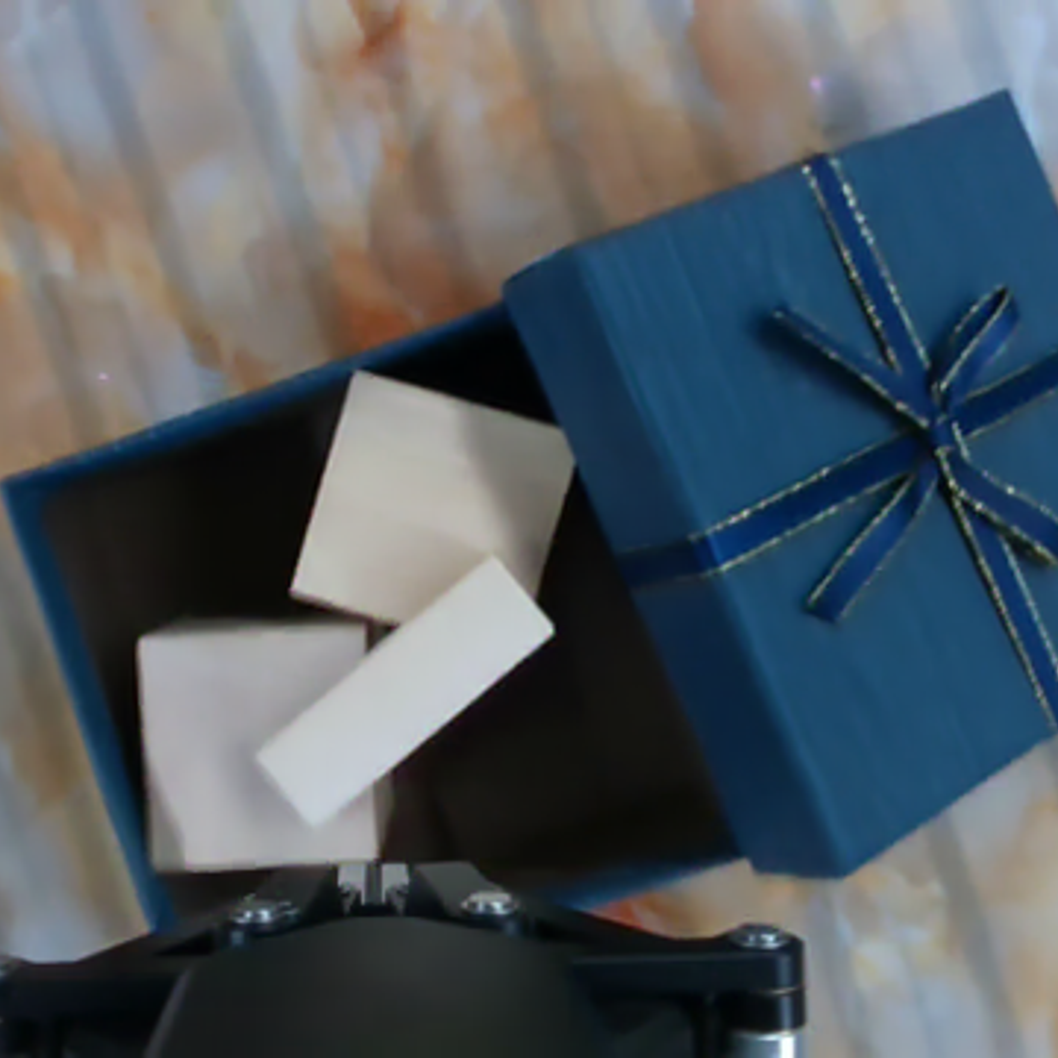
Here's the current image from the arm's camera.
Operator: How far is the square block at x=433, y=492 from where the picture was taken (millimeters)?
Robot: About 334 mm.
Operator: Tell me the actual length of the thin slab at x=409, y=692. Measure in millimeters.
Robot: Maybe 76 mm.
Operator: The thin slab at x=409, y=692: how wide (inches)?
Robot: The thin slab at x=409, y=692: about 1 in.
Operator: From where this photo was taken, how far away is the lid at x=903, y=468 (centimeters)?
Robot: Its depth is about 32 cm.
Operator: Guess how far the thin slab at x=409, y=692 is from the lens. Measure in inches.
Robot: Roughly 13 in from the viewpoint.
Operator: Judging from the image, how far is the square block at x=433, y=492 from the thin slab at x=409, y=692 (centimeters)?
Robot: Approximately 5 cm.
